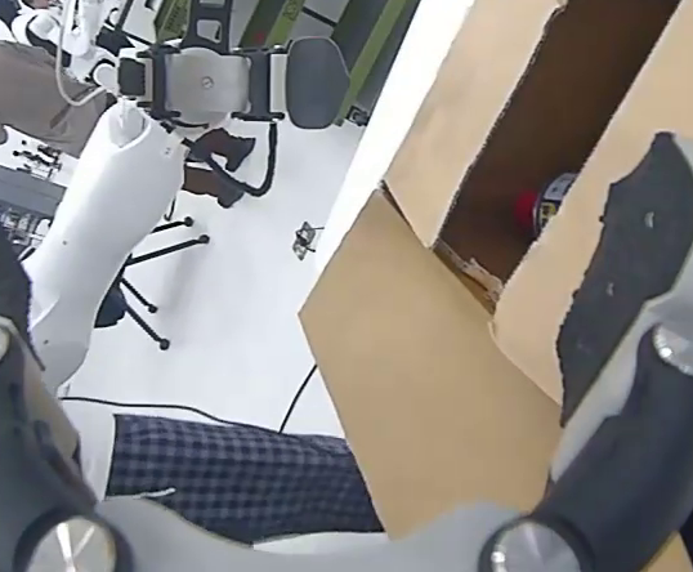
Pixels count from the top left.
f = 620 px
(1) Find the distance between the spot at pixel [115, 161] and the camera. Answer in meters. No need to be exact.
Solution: ~0.50 m
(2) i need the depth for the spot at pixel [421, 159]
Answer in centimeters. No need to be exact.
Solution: ~40 cm
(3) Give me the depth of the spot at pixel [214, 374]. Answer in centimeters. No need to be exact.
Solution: ~271 cm
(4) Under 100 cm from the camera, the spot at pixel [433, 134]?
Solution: Yep
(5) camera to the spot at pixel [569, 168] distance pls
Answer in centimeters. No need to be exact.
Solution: ~50 cm
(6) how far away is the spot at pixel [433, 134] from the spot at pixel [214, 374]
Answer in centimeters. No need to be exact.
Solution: ~244 cm
